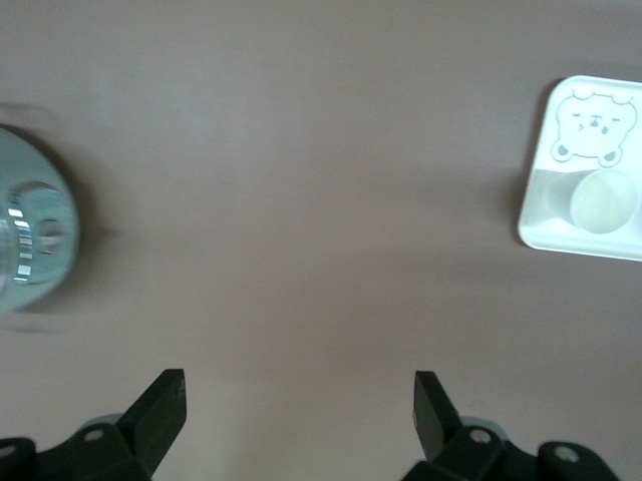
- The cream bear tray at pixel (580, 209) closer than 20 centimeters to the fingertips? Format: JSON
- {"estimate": false}
